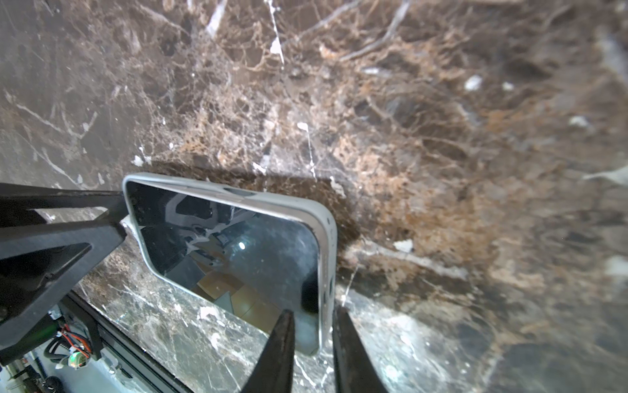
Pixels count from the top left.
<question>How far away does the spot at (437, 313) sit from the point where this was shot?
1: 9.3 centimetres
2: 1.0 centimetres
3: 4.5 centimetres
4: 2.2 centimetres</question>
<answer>1: 9.3 centimetres</answer>
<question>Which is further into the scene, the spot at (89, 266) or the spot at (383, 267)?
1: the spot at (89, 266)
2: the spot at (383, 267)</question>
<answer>1: the spot at (89, 266)</answer>
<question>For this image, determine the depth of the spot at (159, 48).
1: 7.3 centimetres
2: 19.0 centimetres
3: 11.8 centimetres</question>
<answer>3: 11.8 centimetres</answer>
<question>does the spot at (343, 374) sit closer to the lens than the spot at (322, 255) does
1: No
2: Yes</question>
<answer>2: Yes</answer>
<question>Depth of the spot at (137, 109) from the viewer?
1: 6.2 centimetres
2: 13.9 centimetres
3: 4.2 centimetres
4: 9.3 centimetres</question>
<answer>2: 13.9 centimetres</answer>
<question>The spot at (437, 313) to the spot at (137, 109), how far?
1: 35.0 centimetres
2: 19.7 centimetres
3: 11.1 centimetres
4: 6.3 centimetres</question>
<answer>2: 19.7 centimetres</answer>
